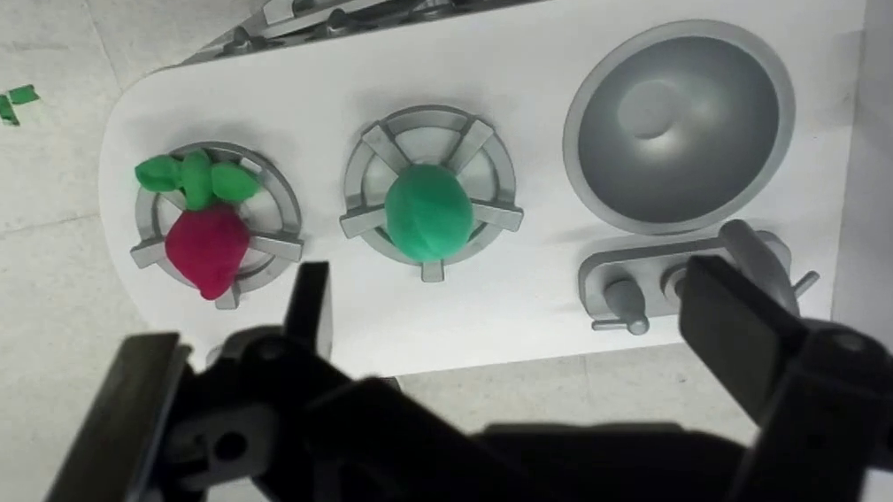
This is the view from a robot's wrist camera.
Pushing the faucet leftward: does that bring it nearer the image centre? yes
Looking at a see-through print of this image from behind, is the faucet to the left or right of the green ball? left
